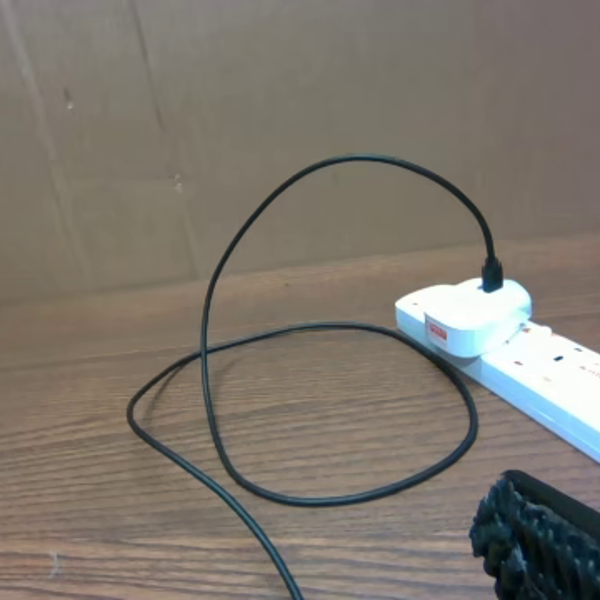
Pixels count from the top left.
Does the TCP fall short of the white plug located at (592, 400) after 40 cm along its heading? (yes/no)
no
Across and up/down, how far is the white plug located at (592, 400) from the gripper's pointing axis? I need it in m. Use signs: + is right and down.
(+0.211, +0.114)
